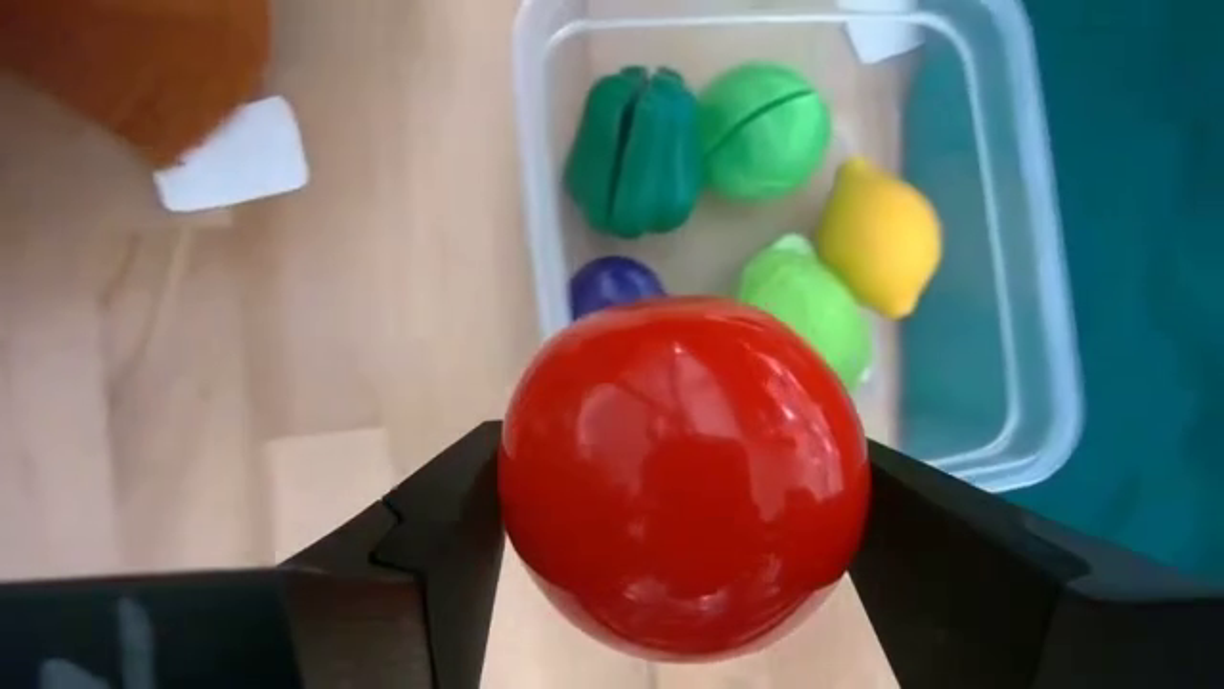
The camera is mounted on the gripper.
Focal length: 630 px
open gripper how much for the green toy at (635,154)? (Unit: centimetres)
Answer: Approx. 4.2 centimetres
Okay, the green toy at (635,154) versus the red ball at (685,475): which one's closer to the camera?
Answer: The red ball
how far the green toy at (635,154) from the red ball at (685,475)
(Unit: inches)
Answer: Approx. 5.4 inches
